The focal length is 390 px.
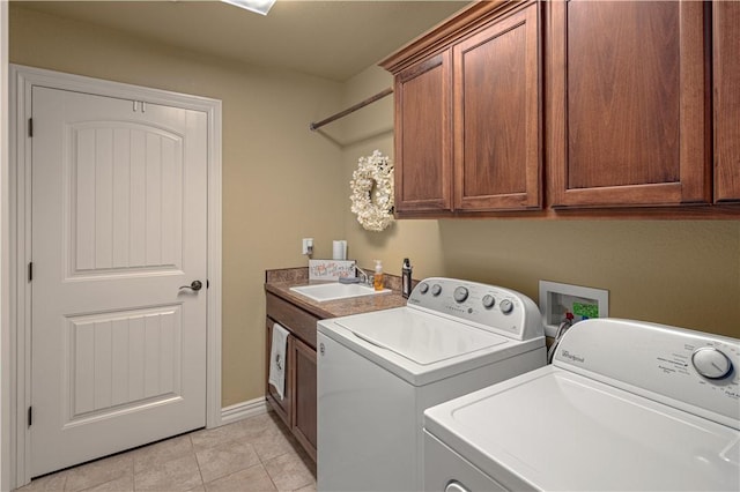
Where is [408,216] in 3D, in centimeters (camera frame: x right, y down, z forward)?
(18, -14, 181)

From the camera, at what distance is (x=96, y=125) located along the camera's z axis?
213 centimetres

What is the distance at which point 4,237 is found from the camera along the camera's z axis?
1067 mm

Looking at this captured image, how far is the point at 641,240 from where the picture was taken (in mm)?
1294

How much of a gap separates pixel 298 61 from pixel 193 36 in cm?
65

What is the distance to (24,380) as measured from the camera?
201 centimetres

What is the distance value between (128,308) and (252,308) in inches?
28.5

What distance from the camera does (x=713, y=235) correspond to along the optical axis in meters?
1.14

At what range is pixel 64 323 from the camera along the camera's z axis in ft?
6.91

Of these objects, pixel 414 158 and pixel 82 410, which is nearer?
pixel 414 158

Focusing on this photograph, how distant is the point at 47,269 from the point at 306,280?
1.47 meters

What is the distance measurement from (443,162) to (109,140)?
6.16 ft

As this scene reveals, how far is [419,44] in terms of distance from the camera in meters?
1.63

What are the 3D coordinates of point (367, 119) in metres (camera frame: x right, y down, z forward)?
(-0.02, -0.87, 2.65)

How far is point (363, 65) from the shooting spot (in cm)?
263

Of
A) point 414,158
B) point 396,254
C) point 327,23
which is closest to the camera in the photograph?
point 414,158

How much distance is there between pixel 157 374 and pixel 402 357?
6.02 ft

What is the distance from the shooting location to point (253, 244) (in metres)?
2.64

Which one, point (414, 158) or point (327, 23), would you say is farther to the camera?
point (327, 23)

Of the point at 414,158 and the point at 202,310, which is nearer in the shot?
the point at 414,158

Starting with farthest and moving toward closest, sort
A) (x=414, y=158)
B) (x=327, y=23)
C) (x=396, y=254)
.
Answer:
1. (x=396, y=254)
2. (x=327, y=23)
3. (x=414, y=158)

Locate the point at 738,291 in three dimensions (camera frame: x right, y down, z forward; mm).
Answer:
(1036, 128, 1086)

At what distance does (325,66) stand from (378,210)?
1095 millimetres
